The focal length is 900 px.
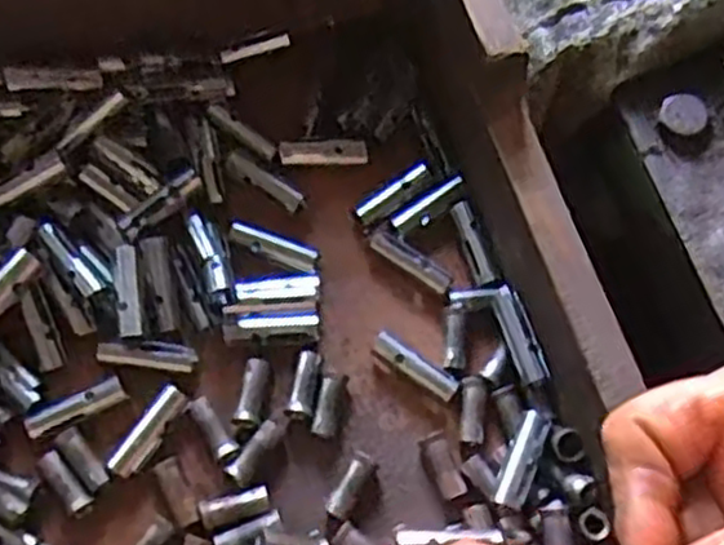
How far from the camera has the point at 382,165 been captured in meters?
0.39

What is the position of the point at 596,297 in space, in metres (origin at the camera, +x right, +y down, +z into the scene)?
(0.083, 0.009, 0.314)

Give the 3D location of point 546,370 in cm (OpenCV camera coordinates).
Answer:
(7.0, 3.7, 34.0)

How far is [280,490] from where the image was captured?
341 millimetres

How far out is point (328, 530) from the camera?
0.33m

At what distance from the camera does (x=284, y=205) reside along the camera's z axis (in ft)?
1.24

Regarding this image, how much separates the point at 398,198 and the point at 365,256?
0.091 ft

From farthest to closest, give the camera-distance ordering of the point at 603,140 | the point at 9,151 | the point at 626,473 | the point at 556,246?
the point at 603,140, the point at 9,151, the point at 556,246, the point at 626,473

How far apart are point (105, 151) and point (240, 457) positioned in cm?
13.5

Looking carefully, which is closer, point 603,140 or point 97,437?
point 97,437

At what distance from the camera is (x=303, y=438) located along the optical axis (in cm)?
34.6

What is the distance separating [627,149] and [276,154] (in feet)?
0.48

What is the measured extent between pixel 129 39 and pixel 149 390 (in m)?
0.16

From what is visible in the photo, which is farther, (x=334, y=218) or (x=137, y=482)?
(x=334, y=218)

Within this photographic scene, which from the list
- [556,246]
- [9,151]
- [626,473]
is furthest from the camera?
[9,151]

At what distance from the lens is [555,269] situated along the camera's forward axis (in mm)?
318

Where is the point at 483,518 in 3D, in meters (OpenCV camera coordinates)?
(0.045, 0.090, 0.329)

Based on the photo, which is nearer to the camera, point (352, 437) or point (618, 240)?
point (352, 437)

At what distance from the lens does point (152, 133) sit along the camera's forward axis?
1.256 ft

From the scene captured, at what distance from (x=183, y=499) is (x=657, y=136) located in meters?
0.23

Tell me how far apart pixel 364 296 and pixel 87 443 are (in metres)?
0.12

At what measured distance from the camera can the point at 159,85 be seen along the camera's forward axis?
0.38 meters

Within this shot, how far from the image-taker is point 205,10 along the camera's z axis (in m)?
0.39
